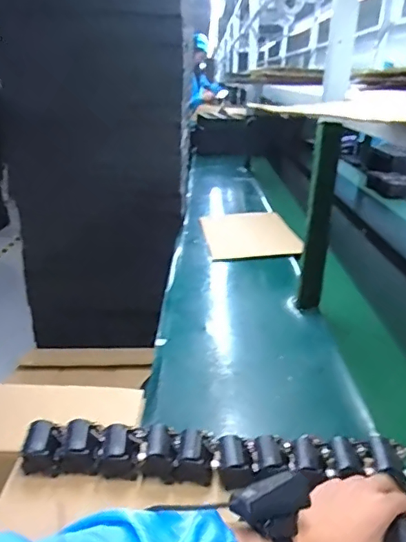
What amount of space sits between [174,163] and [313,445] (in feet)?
4.497

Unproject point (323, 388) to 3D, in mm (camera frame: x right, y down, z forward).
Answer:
(209, 205, 874)

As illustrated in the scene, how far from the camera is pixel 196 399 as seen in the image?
848 millimetres

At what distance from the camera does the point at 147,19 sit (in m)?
1.464

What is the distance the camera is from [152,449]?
0.634 metres

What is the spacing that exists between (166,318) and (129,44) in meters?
0.848

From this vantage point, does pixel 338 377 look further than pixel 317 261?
No

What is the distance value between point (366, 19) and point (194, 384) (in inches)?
91.69

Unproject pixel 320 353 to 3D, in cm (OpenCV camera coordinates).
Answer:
(22.7, 15.9, 97.5)

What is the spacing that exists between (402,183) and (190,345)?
1.682 m

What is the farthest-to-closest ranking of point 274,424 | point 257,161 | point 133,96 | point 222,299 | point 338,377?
point 257,161 > point 222,299 > point 133,96 > point 338,377 > point 274,424

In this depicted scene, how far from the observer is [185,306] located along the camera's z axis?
121.7cm

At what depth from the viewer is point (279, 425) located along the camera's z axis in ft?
2.620

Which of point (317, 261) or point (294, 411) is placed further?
point (317, 261)

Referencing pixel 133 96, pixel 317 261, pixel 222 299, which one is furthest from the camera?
pixel 222 299

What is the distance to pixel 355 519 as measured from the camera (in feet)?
1.513

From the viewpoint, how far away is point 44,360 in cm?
200.3

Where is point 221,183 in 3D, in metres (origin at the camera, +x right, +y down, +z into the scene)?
(0.098, -0.457, 2.716)

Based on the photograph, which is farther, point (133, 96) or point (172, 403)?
point (133, 96)

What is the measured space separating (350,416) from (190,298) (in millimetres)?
546

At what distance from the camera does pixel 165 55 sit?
1559 millimetres

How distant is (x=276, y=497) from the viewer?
17.22 inches

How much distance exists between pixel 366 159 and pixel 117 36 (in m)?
1.627
